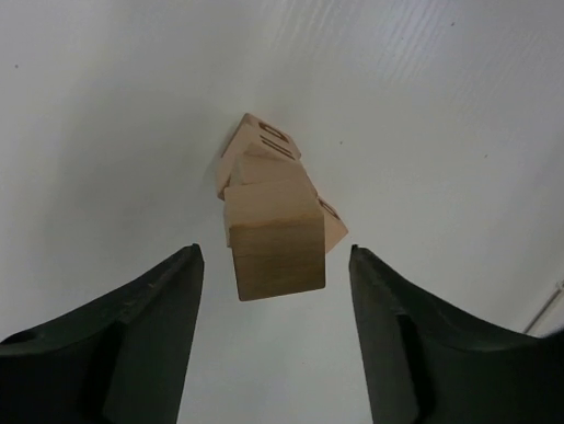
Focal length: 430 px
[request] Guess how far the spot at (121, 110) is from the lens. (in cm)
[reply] About 22.1 cm.
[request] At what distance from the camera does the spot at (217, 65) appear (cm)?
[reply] Roughly 21.9 cm.
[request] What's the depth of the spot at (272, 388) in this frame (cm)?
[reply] The depth is 33.7 cm.
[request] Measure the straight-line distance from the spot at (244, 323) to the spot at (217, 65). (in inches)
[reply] ~6.9 in
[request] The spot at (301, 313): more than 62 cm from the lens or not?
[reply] no
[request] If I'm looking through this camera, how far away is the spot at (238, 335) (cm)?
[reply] Around 30.6 cm.
